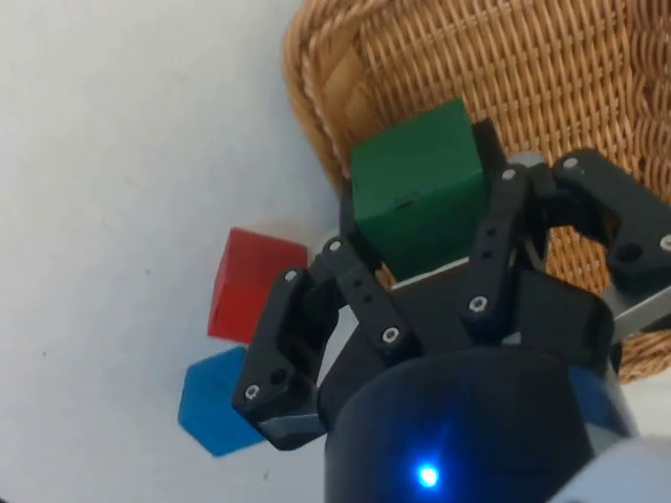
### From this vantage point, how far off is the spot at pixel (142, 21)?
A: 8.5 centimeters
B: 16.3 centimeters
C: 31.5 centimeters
C

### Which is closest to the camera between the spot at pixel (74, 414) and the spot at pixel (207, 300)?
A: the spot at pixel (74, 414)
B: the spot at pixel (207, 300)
B

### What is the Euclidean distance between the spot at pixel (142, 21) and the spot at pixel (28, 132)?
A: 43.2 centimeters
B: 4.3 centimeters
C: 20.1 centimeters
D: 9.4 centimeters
D

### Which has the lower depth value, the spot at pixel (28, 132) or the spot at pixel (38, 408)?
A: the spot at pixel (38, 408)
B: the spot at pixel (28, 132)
B

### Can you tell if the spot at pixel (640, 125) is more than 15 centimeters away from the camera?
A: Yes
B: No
A

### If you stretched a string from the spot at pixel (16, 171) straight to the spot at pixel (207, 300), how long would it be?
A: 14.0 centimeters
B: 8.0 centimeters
A

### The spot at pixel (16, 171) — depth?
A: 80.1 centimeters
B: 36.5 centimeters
B

